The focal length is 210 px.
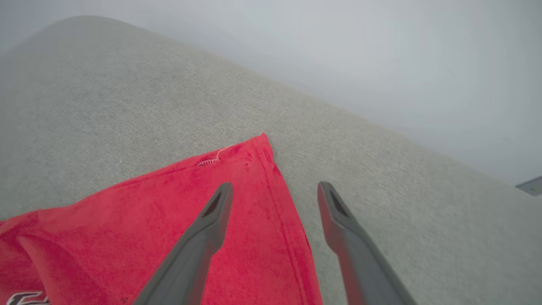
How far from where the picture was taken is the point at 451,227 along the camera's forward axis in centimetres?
20.9

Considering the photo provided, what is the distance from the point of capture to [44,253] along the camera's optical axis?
181 millimetres

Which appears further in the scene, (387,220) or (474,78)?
(474,78)

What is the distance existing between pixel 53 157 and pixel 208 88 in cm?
20.1

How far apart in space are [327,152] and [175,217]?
17.7cm

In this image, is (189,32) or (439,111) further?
(189,32)

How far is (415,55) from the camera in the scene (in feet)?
1.064

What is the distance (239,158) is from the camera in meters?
0.236

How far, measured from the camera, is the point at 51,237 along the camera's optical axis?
193 mm

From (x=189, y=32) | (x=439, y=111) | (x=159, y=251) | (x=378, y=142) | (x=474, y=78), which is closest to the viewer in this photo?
(x=159, y=251)

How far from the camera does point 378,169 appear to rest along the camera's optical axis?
0.785 feet

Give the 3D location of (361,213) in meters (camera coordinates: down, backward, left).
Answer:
(0.062, -0.210, -0.092)

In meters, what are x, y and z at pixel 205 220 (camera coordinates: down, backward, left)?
(0.028, -0.084, 0.026)

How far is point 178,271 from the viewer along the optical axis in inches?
2.46

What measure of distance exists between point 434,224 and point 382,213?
56 millimetres

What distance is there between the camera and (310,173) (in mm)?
229

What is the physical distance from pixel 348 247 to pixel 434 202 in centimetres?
21.5

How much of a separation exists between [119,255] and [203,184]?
9.8 cm

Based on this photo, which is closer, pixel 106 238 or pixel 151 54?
pixel 106 238

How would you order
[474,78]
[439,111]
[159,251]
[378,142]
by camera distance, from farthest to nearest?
[439,111], [474,78], [378,142], [159,251]

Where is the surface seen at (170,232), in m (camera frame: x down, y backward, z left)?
(0.076, -0.196, 0.095)

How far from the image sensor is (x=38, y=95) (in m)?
0.287

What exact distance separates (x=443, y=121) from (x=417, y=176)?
0.694ft
